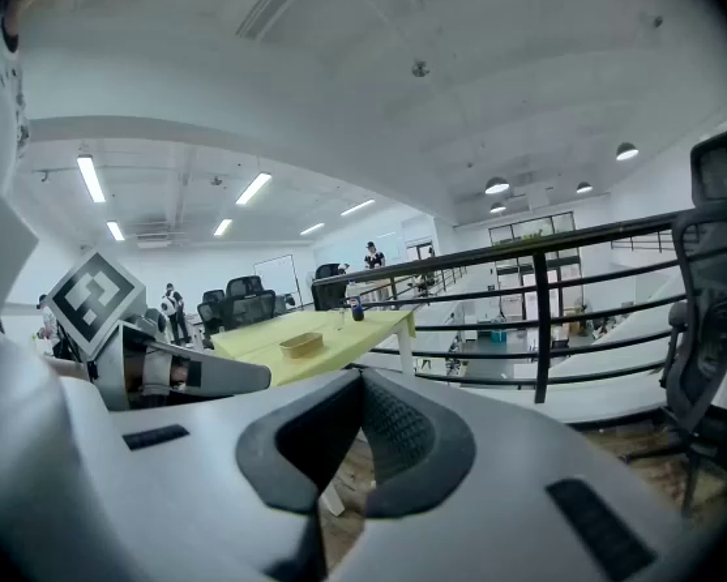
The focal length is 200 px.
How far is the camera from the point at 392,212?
19.042 ft

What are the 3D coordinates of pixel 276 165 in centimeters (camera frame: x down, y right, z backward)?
(-261.2, -183.2, -342.3)

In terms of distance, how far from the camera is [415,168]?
326.1 cm

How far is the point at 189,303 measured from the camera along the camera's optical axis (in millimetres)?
4345

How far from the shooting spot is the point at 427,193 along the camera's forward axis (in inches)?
153.94

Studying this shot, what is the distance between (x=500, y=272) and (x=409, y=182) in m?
5.321

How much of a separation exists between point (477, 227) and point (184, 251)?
9531 mm

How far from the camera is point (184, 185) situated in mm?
2949

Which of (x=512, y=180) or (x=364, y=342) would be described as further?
(x=512, y=180)

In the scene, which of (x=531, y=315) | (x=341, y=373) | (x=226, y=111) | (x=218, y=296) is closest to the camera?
(x=341, y=373)

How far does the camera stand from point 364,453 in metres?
0.991

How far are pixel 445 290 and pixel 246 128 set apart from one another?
4.918 meters

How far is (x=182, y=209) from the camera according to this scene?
3702mm

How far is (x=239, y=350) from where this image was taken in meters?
0.849

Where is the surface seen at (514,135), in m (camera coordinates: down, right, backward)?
(-3.085, 3.108, -2.692)

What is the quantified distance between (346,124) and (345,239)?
433.9 centimetres

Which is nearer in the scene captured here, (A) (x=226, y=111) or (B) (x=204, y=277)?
(A) (x=226, y=111)

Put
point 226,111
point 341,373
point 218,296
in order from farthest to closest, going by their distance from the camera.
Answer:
1. point 218,296
2. point 226,111
3. point 341,373

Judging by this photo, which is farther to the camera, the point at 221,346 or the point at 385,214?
the point at 385,214

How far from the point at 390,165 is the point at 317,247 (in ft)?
13.211

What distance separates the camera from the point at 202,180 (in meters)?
3.095

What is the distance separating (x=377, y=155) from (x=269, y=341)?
267.3cm

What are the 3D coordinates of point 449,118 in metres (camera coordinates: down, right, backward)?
(-2.899, 1.489, -2.471)
